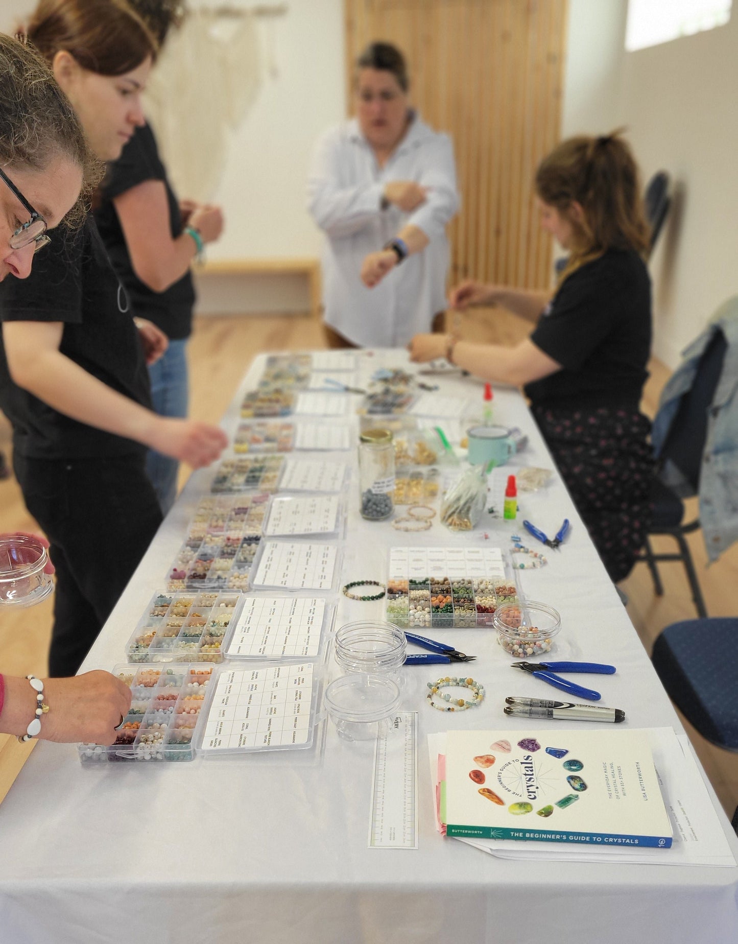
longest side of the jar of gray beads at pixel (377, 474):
12.6 cm
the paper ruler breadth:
4.4 cm
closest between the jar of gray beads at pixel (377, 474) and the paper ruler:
the paper ruler
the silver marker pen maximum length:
12.2 cm
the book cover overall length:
20.4 cm
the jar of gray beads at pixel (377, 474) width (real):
4.9 cm
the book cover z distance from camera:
108.4 cm
